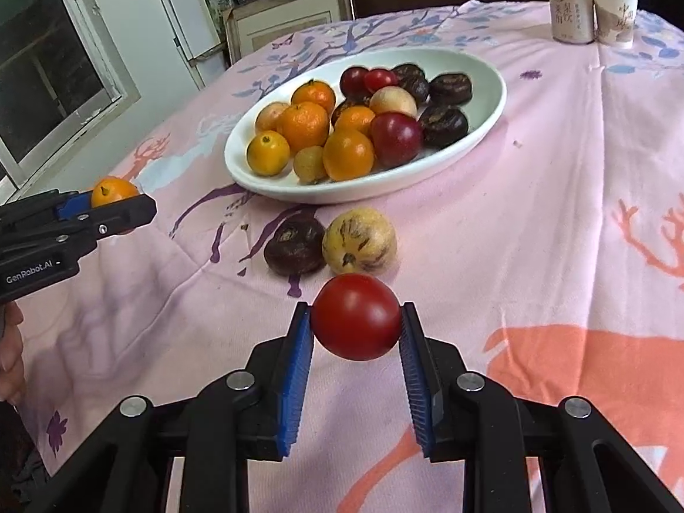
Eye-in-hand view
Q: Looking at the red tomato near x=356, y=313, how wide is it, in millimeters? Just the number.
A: 29
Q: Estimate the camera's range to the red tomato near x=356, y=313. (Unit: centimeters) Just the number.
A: 10.8
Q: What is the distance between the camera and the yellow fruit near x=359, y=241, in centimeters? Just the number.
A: 18.9
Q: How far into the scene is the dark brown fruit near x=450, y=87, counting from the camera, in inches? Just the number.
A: 11.7
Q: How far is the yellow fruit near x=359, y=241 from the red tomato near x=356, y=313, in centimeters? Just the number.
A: 8.3
